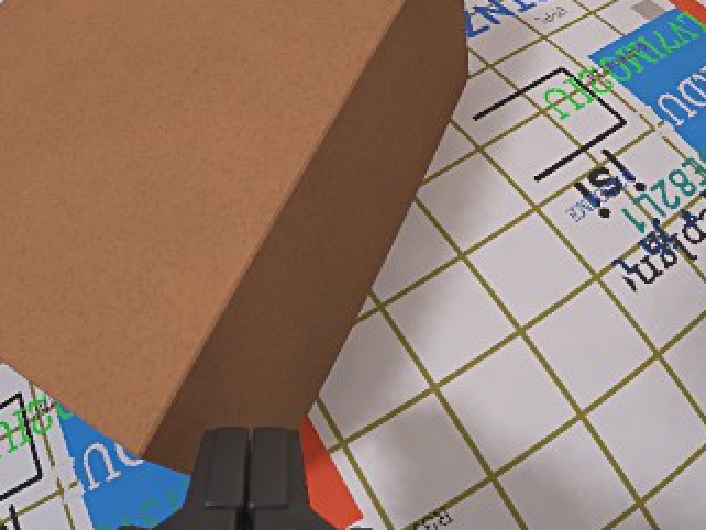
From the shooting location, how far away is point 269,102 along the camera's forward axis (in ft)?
0.519

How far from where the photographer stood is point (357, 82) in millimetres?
158

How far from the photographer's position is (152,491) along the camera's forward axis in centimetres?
20.2

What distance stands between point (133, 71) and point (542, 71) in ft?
0.645

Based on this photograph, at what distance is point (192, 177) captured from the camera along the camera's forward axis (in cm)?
15.0

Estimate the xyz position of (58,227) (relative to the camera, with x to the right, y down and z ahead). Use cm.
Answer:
(-8.7, -1.2, 15.2)

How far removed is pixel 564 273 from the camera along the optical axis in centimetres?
21.7

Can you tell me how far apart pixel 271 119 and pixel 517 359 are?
0.124m

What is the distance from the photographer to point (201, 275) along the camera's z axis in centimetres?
13.4

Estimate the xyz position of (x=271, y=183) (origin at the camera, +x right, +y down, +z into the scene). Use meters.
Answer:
(-0.021, -0.021, 0.144)

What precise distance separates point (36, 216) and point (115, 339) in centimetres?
5.8

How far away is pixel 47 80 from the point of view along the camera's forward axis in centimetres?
19.1

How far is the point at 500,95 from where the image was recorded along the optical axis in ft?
0.870
